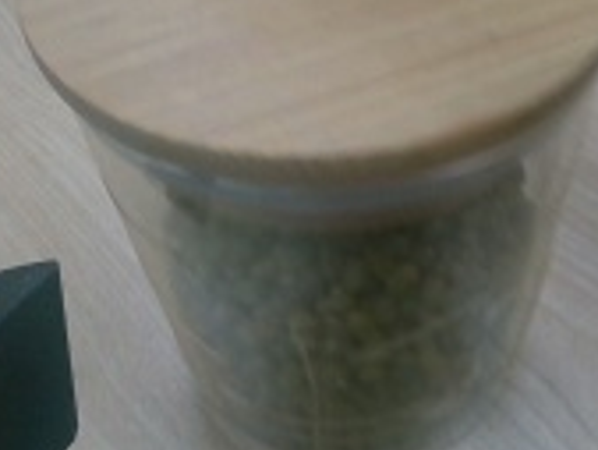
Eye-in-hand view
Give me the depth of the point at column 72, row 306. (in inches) About 6.5 in
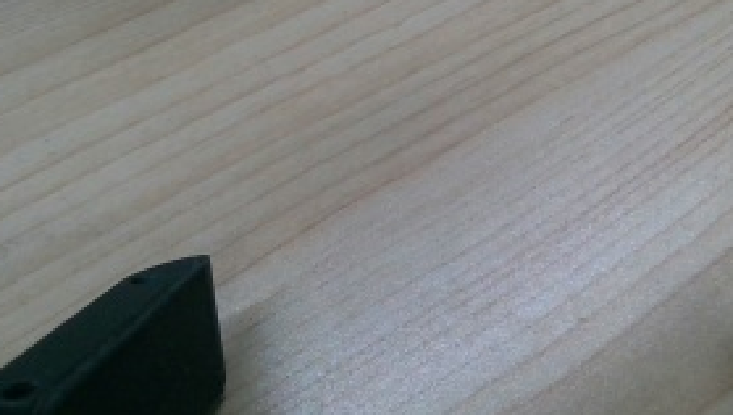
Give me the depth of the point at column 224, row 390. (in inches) About 4.7 in
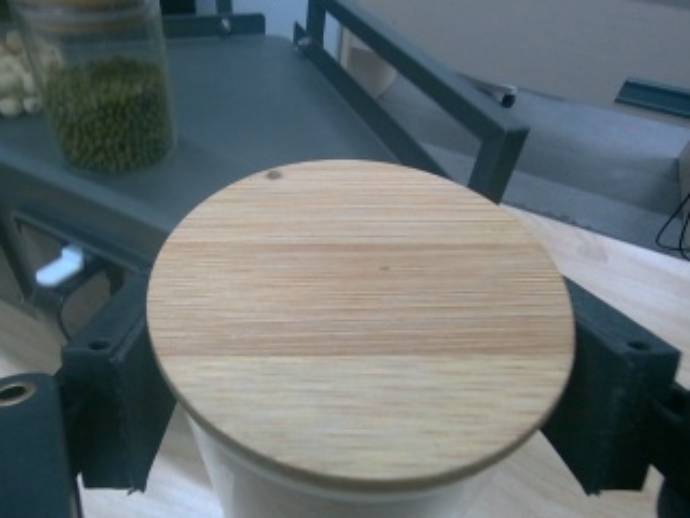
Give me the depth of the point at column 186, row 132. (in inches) About 10.1 in
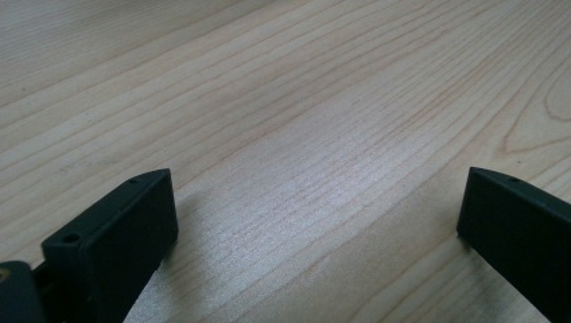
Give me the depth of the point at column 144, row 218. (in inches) About 2.9 in
